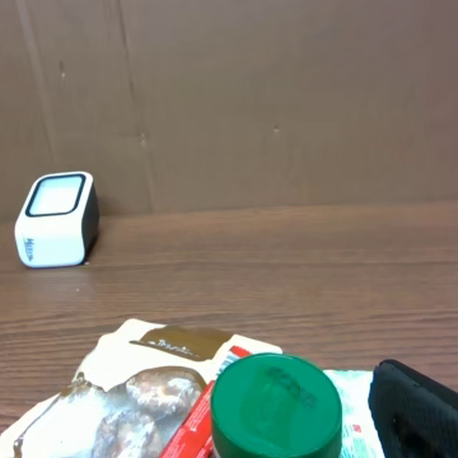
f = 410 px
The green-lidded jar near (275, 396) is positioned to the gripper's right.
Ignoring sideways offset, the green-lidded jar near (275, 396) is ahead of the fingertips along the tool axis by 8.3 cm.
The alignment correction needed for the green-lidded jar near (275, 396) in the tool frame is 5.1 cm to the right and 9.4 cm down.
